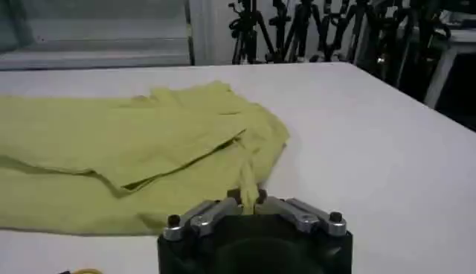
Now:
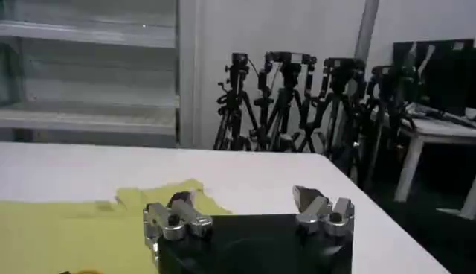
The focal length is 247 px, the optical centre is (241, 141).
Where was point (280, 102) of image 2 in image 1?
[297, 20]
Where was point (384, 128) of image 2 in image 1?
[411, 44]
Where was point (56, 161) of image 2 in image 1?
[80, 82]
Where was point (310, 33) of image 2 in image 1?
out of view
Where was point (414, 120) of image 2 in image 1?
[449, 28]
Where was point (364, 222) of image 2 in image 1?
[397, 111]
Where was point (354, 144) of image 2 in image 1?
[378, 60]
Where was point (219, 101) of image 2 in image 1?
[230, 26]
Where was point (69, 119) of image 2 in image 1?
[81, 55]
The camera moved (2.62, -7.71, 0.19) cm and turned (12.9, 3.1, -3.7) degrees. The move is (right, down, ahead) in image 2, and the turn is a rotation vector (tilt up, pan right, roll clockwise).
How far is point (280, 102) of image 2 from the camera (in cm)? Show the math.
Match in image 1: (297, 20)
Lens distortion: small
With the camera's turn undone = (297, 20) rotated by (-12.9, -3.1, 3.7) degrees = (285, 87)
Shift in y = 87 - 102 = -15 px
Pixels from centre = 87 - 141 = -54 px
Depth = (focal length · move down - pixels from centre · move ahead) / shift = (247 · (-7.71) - (-54) · 0.19) / (-15) = (-1904.37 - (-10.26)) / (-15) = -1894.11 / (-15) = 126.3 cm
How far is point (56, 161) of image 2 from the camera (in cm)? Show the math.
Match in image 1: (80, 82)
Lens distortion: small
With the camera's turn undone = (80, 82) rotated by (-12.9, -3.1, 3.7) degrees = (68, 127)
Shift in y = 127 - 161 = -34 px
Pixels from centre = 127 - 141 = -14 px
Depth = (focal length · move down - pixels from centre · move ahead) / shift = (247 · (-7.71) - (-14) · 0.19) / (-34) = (-1904.37 - (-2.66)) / (-34) = -1901.71 / (-34) = 55.9 cm
